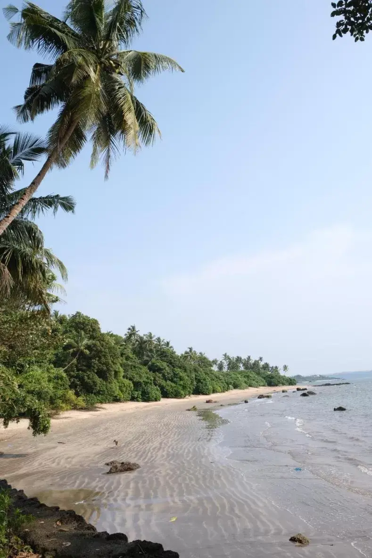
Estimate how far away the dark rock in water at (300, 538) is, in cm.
669.5
